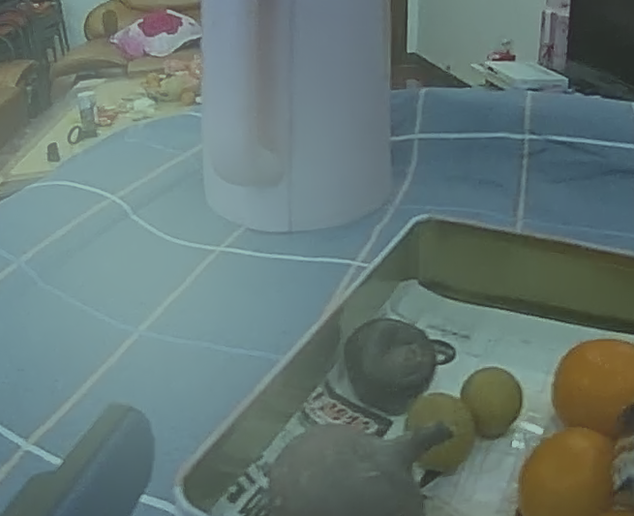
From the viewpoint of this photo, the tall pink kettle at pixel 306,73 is 0.341m away.
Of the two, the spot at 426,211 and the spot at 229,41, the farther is the spot at 426,211.
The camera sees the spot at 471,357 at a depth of 0.264m.
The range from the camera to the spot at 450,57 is 3.687m.
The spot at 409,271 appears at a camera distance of 0.302m.
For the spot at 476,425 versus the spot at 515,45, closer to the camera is the spot at 476,425.
